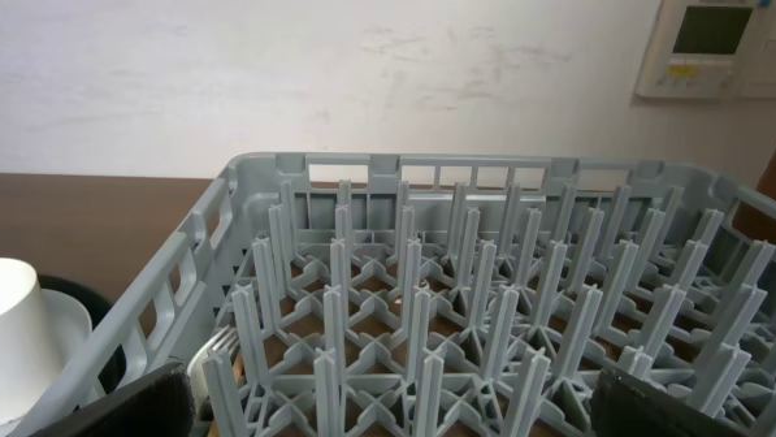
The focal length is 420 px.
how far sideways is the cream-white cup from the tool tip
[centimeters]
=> 22.5 to the left
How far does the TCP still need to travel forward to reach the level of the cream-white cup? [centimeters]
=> 12.4
